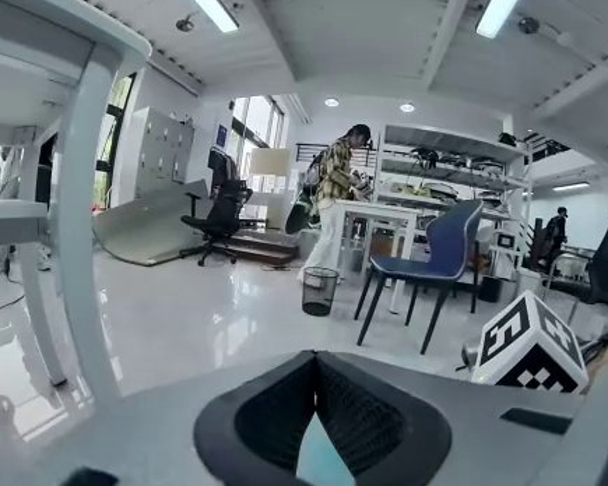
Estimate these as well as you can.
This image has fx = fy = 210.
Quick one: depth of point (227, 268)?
Estimated at 2.08 meters.

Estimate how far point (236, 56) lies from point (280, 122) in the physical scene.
Close to 3.39 meters.

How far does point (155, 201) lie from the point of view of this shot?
The depth is 2.45 meters.

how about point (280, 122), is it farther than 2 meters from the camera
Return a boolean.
true

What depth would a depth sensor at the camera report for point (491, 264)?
Somewhere near 2.42 meters.

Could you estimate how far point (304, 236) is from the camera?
The depth is 3.04 meters.

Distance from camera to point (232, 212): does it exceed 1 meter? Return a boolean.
true

